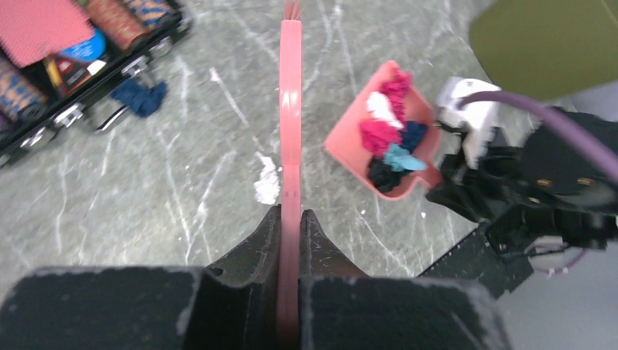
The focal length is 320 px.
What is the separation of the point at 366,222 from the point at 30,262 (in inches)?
17.08

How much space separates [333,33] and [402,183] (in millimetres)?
276

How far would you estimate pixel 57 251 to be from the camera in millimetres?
376

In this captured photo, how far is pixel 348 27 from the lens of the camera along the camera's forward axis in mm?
518

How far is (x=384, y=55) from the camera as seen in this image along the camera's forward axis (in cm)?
52.9

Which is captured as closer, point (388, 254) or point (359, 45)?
point (388, 254)

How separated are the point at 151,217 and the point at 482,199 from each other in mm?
393

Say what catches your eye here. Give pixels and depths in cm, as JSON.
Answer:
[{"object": "pink brush", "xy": [289, 109], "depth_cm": 13.6}, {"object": "dark blue scrap", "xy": [143, 97], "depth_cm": 40.1}]

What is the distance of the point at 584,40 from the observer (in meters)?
0.42

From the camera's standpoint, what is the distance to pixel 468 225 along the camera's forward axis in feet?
1.74

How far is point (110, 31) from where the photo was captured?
1.263 ft

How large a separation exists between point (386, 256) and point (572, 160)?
0.32 meters

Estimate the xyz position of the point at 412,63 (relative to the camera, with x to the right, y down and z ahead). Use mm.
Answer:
(180, -197, 542)

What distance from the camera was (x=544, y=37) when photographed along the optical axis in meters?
0.46

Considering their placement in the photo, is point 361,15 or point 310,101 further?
point 361,15

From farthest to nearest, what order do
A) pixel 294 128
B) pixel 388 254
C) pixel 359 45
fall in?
1. pixel 359 45
2. pixel 388 254
3. pixel 294 128

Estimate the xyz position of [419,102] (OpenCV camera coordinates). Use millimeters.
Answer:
(146, -98, 413)

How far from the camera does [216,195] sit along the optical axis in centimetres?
43.2
